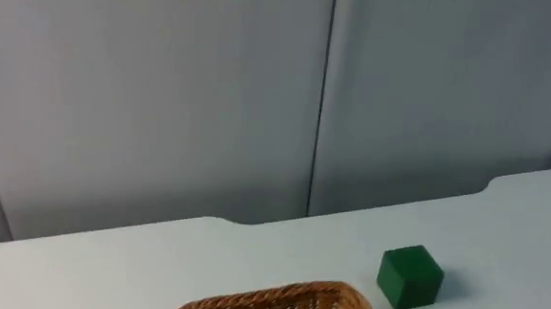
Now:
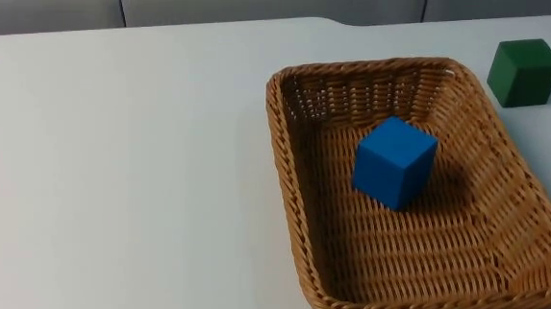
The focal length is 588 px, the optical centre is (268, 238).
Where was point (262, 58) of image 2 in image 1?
[159, 268]
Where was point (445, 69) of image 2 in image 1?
[339, 293]
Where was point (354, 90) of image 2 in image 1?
out of view
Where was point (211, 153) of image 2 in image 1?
out of view
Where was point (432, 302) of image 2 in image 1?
out of view
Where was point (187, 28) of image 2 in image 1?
[79, 237]
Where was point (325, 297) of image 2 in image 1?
out of view
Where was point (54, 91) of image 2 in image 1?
out of view
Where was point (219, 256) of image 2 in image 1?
out of view
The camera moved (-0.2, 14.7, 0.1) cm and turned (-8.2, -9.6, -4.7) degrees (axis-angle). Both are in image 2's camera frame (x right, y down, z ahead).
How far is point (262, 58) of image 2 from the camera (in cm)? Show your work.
Same point in image 1: (159, 268)
Lens distortion: small
Without the rotation = (159, 268) rotated by (8.2, 9.6, 4.7) degrees = (260, 179)
Parallax in y = 179 - 58 = 121 px
Pixels from centre = 179 - 238 = -59 px
Depth = (focal length * move down - pixels from centre * move ahead) / parallax = (588 * 14.7 - (-59) * 0.1) / 121 = (8643.6 - (-5.9)) / 121 = 8649.5 / 121 = 71.5 cm
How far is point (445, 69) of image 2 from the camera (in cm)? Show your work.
Same point in image 1: (339, 293)
Lens distortion: small
Without the rotation = (339, 293) rotated by (8.2, 9.6, 4.7) degrees = (440, 219)
Parallax in y = 219 - 69 = 150 px
Pixels from centre = 219 - 238 = -19 px
Depth = (focal length * move down - pixels from centre * move ahead) / parallax = (588 * 14.7 - (-19) * 0.1) / 150 = (8643.6 - (-1.9)) / 150 = 8645.5 / 150 = 57.6 cm
